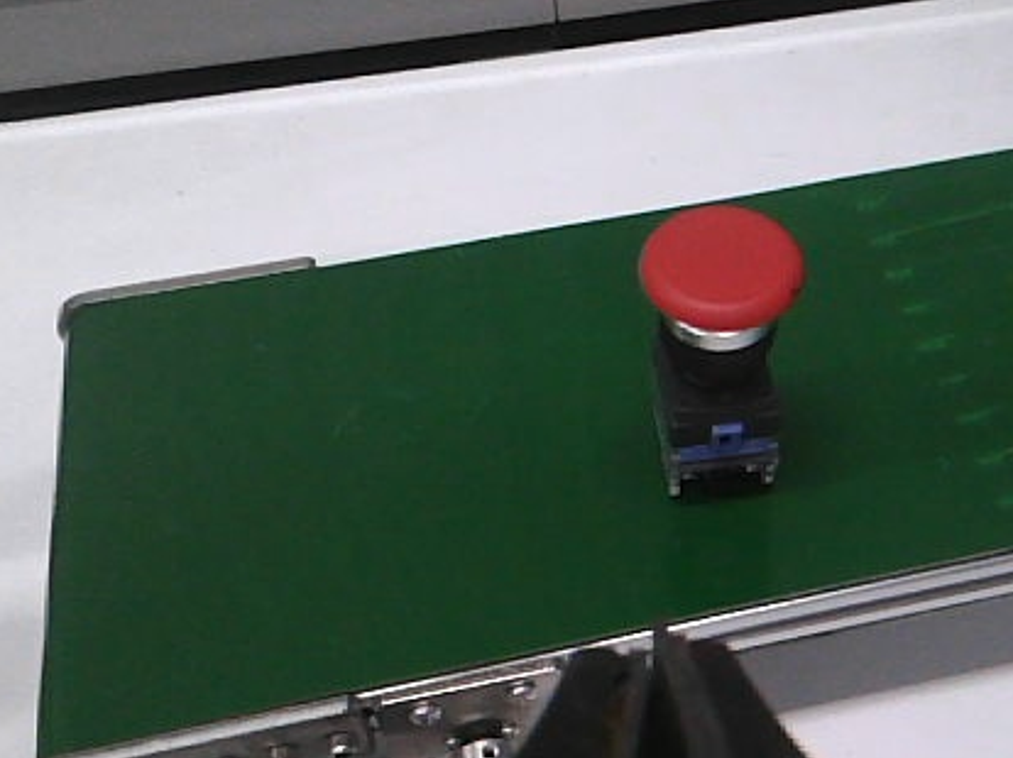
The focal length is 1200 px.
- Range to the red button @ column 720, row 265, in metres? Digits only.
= 0.272
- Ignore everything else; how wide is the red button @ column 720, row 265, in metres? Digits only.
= 0.037
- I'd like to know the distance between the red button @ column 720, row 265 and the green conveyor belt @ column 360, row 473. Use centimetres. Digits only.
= 12.6
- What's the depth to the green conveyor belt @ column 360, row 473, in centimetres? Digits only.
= 33.7
